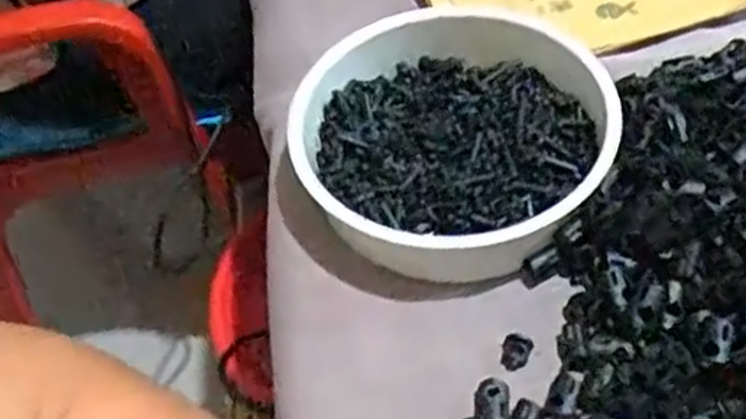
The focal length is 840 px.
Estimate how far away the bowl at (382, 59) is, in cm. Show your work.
Edges: (286, 145), (620, 145)
Real size ≈ 17.4 cm
Size in pixels = 620 − 286 = 334 px
Depth = focal length × real size ÷ size in pixels = 840 × 17.4 ÷ 334 = 43.8 cm
